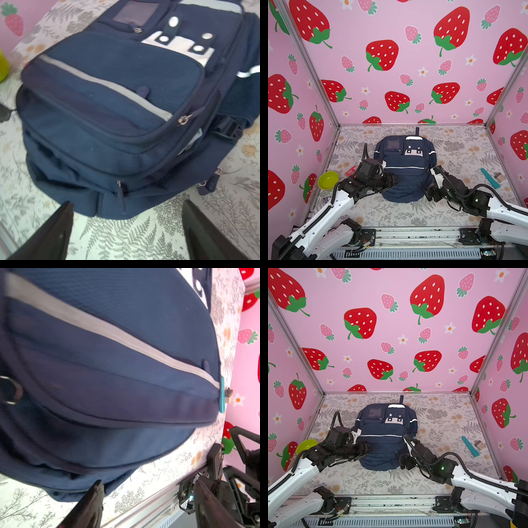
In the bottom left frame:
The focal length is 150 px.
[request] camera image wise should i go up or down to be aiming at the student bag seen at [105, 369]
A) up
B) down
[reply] A) up
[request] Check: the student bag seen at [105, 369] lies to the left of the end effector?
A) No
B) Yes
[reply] B) Yes
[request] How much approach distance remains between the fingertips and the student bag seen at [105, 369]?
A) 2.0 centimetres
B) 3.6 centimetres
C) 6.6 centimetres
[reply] B) 3.6 centimetres
